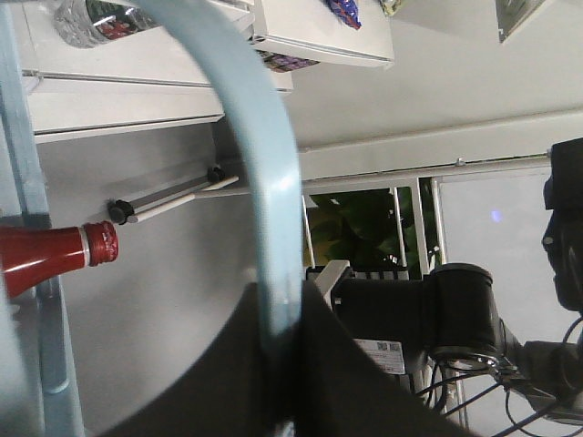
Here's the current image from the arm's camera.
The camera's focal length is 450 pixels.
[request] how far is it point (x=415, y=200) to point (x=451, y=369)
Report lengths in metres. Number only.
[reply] 0.8
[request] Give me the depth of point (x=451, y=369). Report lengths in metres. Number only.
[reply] 0.4
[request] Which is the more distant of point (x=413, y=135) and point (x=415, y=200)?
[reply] point (x=413, y=135)
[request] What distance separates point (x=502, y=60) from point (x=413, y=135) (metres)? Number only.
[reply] 0.3
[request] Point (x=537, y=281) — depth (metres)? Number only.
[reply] 1.1
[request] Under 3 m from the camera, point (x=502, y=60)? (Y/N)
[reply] Y.
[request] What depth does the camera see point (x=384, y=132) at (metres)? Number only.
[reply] 1.5
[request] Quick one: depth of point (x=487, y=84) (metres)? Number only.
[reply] 1.3
